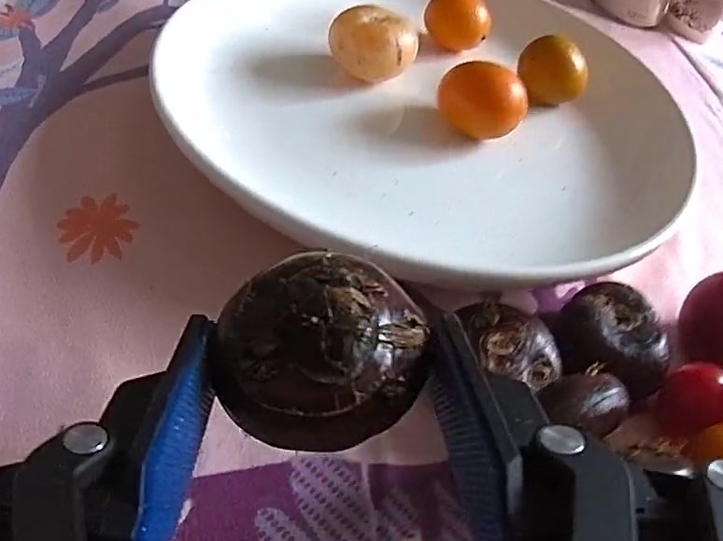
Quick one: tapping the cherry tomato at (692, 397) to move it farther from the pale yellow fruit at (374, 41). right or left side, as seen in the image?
Left.
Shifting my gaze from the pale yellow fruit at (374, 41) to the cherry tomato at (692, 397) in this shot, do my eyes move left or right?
Right.
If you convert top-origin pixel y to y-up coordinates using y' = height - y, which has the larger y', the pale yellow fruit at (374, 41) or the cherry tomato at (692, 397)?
The pale yellow fruit.
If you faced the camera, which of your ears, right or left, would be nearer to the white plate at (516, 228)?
Left.
